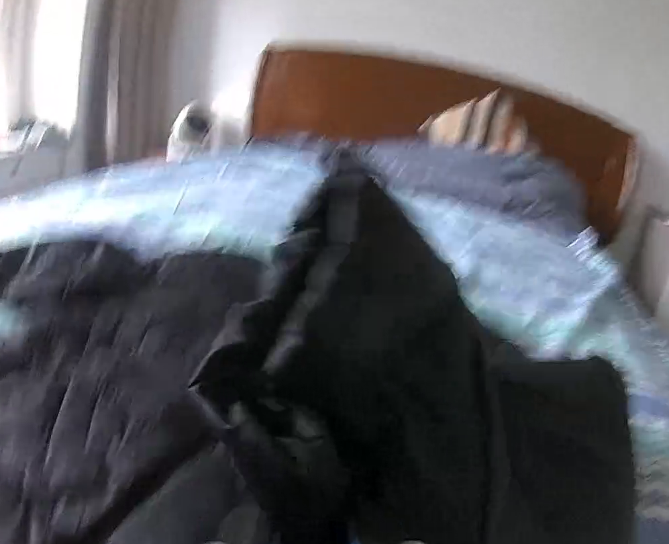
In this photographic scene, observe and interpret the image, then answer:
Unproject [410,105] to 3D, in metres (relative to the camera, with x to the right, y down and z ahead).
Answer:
(0.299, -0.674, 1.540)

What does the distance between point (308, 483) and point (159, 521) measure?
10.8 cm

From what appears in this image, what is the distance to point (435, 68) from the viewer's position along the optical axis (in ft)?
4.861

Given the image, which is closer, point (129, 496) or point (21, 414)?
point (129, 496)

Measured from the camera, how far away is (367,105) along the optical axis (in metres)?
1.598

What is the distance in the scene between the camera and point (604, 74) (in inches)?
51.51

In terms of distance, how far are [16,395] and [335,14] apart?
189.8 centimetres

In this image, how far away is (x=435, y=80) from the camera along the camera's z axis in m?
1.492

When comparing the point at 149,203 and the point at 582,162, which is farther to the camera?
the point at 582,162

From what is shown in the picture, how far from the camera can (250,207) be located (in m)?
0.785

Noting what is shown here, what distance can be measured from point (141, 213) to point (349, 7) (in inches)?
58.51

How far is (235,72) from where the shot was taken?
1857mm

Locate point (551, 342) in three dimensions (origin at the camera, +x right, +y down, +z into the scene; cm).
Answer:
(27.3, 7.6, 46.6)

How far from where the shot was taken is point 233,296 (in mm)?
370

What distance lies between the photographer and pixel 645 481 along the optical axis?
0.260 m

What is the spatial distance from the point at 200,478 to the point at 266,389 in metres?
0.118

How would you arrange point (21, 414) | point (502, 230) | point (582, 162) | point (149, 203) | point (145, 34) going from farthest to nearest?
1. point (145, 34)
2. point (582, 162)
3. point (502, 230)
4. point (149, 203)
5. point (21, 414)

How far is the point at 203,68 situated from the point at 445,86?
1.198 meters

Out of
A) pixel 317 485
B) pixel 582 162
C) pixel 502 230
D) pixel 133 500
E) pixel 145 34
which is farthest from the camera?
pixel 145 34

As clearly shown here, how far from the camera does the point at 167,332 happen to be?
0.297m

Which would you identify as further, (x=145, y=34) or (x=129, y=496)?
(x=145, y=34)

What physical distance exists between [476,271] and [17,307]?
2.175ft

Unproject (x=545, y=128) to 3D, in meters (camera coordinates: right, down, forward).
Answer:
(0.799, -0.590, 1.388)
